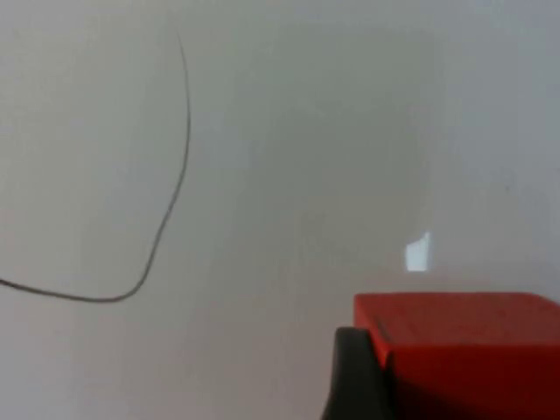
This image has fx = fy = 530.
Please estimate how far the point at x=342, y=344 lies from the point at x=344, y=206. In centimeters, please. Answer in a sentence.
The distance from the point at x=342, y=344 to the point at x=344, y=206 is 8 cm.
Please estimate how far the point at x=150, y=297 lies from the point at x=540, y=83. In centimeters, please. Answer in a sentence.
The distance from the point at x=150, y=297 to the point at x=540, y=83 is 15 cm.
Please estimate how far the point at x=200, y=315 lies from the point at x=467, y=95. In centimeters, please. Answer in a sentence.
The distance from the point at x=200, y=315 to the point at x=467, y=95 is 12 cm.
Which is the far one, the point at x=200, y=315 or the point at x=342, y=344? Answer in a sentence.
Of the point at x=200, y=315 and the point at x=342, y=344, the more remote from the camera is the point at x=200, y=315.
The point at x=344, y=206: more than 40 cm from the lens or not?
no
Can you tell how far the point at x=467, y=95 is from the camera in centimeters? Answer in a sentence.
The z-distance from the camera to the point at x=467, y=95 is 18 cm.
